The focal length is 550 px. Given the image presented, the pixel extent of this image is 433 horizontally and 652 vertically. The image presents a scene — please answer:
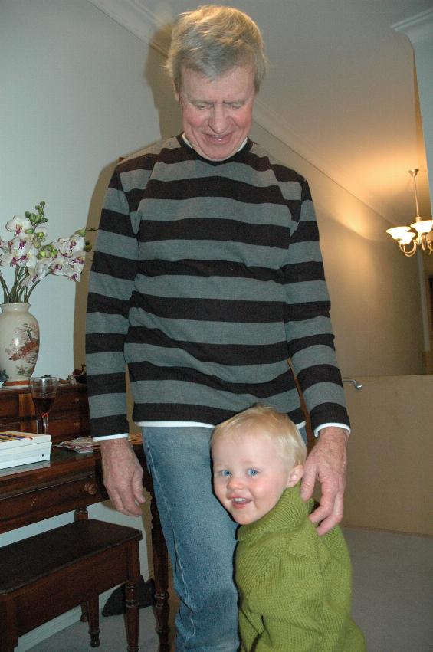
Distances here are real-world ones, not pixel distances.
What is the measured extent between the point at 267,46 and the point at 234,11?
2583mm

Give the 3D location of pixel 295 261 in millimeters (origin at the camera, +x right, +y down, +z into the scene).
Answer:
(168, -137, 1178)

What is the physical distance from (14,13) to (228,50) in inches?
61.1

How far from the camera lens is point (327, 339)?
1.17m

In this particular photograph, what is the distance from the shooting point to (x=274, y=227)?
1.14m

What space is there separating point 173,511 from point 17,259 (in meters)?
1.09

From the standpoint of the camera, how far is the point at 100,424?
1075 millimetres

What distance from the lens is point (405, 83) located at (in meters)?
4.01

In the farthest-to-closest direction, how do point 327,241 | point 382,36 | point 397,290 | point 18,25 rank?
point 397,290 > point 327,241 > point 382,36 > point 18,25

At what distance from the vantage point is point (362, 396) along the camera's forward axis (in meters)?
3.59

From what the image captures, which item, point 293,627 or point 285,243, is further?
point 285,243

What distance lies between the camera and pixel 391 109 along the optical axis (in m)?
4.43

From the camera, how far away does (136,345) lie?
109 cm

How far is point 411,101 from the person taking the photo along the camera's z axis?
4316 millimetres

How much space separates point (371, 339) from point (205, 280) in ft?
17.0

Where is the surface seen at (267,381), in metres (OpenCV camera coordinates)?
(0.10, 0.11, 1.11)

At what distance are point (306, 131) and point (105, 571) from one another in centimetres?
399

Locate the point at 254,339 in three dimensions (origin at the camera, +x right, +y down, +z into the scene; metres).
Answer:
(0.07, 0.03, 1.09)

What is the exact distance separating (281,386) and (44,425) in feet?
2.86

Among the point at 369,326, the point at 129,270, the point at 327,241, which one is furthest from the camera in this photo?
the point at 369,326

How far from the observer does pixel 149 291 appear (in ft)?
3.60

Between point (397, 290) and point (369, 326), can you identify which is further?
point (397, 290)

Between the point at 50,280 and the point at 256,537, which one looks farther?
the point at 50,280
